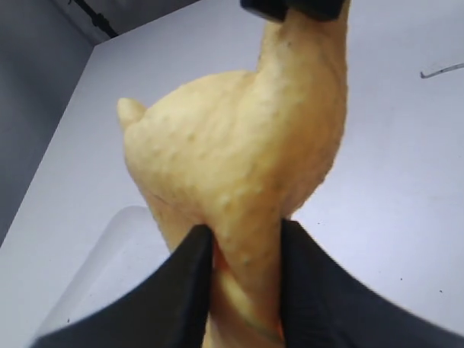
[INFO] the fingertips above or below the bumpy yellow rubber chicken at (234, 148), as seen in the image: below
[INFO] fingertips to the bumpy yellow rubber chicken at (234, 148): 5.0 centimeters
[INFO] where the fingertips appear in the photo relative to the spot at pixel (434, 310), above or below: above
